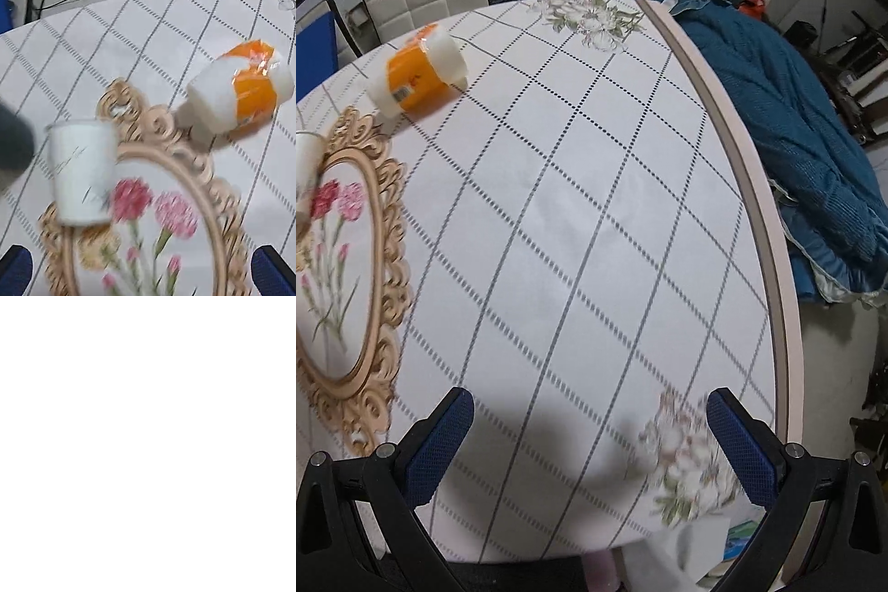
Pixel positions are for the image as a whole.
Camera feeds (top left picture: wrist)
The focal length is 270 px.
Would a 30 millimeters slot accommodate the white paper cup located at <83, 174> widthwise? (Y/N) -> N
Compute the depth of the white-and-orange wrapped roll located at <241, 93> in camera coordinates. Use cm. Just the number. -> 20.9
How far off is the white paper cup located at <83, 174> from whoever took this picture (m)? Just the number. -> 0.217
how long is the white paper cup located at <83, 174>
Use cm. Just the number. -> 9.0
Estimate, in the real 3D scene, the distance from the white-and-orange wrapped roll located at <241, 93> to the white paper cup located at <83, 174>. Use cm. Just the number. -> 14.9
